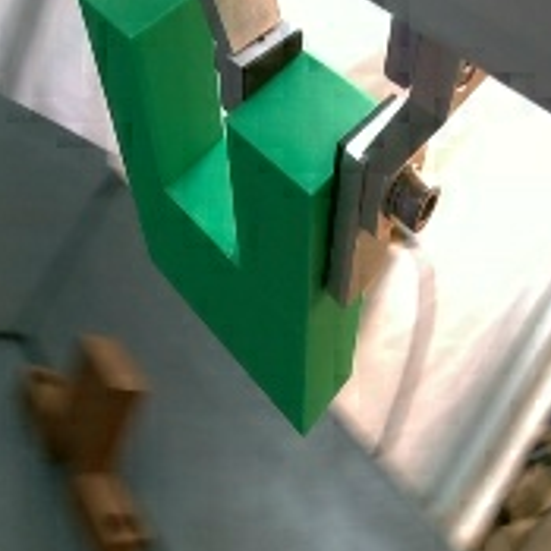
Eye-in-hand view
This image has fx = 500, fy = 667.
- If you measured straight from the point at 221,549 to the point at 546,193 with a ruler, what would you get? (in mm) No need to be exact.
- Around 438 millimeters.
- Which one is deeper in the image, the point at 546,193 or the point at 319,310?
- The point at 546,193.
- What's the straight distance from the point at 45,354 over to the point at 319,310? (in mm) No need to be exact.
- Around 483 millimeters.
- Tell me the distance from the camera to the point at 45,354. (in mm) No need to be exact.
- Around 542 millimeters.
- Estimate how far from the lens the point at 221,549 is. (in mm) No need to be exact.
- Around 431 millimeters.
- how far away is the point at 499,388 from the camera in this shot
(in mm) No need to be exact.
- Around 526 millimeters.
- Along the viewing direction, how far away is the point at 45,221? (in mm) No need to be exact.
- Around 591 millimeters.
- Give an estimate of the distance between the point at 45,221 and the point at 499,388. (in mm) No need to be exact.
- Around 539 millimeters.
